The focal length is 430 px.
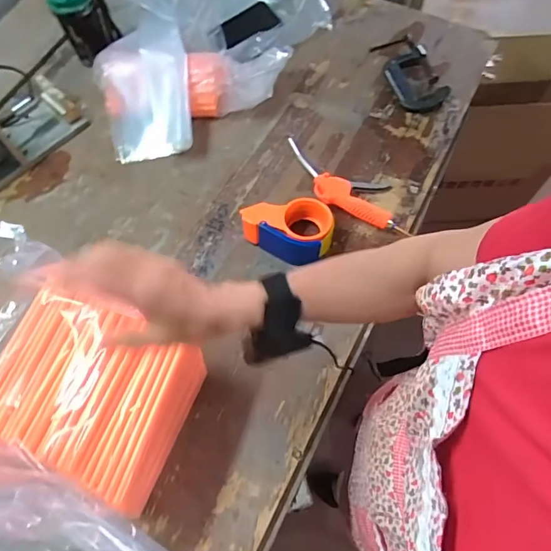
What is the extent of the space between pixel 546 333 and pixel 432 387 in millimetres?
89

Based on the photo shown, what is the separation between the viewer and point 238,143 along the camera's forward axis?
83.4 cm

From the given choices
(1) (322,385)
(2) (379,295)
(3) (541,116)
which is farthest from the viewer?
(3) (541,116)

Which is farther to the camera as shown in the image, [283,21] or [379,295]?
[283,21]

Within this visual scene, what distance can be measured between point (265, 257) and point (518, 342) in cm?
50.4

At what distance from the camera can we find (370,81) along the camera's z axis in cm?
88.2

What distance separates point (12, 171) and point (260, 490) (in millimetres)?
717

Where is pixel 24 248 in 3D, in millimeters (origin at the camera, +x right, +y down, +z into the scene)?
(-228, -23, 380)

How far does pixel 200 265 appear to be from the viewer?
2.345 ft

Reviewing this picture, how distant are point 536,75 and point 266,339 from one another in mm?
1429

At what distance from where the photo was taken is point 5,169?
79.1cm

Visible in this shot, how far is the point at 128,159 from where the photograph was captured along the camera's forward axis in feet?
2.70

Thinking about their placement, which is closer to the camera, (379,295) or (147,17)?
(379,295)

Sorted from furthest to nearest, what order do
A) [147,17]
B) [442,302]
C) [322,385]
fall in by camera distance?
[147,17]
[322,385]
[442,302]

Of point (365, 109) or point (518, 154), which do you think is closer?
point (365, 109)

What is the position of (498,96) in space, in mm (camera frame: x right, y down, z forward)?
(609, -487, 1255)

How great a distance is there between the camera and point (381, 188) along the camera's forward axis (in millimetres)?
759

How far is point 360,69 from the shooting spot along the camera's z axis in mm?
895

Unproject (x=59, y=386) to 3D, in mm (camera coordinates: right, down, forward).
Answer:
(-241, 123, 457)

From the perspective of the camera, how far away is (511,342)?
252 mm

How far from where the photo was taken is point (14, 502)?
36.6 cm

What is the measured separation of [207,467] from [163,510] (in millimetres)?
79

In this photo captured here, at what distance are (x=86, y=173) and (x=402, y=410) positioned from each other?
27.54 inches
